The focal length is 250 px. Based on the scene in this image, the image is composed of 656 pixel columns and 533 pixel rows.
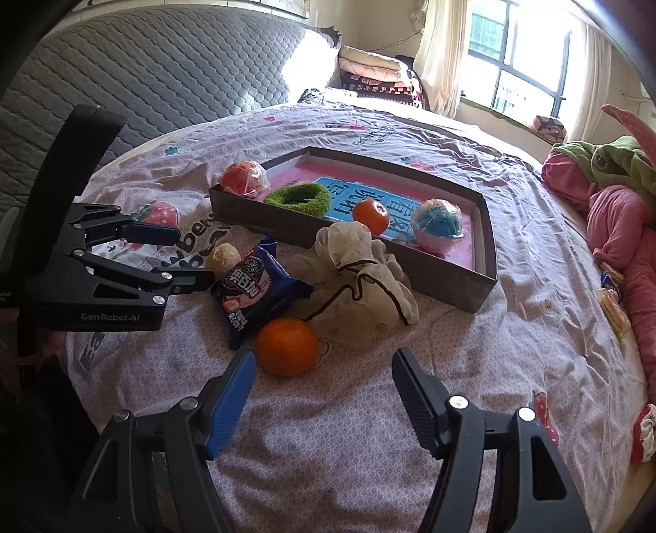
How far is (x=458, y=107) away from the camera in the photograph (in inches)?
73.34

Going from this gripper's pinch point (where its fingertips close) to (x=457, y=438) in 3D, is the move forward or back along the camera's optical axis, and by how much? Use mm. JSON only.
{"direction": "back", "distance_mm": 71}

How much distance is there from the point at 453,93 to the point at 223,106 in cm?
226.6

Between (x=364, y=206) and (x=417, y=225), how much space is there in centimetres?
5.5

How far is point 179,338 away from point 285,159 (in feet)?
1.039

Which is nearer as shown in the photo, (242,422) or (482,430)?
(482,430)

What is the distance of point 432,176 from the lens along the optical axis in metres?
0.336

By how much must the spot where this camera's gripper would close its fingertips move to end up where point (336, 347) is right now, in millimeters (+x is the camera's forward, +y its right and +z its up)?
(36, 6, -4)

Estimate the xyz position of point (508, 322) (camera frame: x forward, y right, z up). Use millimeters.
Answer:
(190, 172, -33)

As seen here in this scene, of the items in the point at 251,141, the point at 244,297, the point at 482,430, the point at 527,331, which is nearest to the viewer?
the point at 482,430

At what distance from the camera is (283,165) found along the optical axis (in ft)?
1.183

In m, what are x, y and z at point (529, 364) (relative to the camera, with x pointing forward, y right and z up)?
(0.152, 0.169, -0.064)

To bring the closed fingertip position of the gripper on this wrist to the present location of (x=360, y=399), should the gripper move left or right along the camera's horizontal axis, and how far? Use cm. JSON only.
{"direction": "right", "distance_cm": 2.0}

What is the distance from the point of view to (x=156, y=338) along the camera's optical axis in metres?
0.156

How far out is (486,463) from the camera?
10.6cm

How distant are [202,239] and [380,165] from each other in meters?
0.289

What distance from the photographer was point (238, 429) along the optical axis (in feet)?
0.402

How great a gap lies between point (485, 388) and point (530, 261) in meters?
0.215

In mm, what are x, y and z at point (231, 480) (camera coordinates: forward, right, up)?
(102, -52, -107)

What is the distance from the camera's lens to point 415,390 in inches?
3.39

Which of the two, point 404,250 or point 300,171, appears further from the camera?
point 300,171

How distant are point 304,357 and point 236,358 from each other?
0.165ft

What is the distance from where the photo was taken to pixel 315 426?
0.424 ft

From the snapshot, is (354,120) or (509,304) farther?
(354,120)

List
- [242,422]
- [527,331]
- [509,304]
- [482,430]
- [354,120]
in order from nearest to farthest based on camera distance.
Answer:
1. [482,430]
2. [242,422]
3. [527,331]
4. [509,304]
5. [354,120]

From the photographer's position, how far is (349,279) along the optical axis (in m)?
0.155

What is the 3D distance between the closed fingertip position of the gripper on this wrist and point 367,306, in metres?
0.039
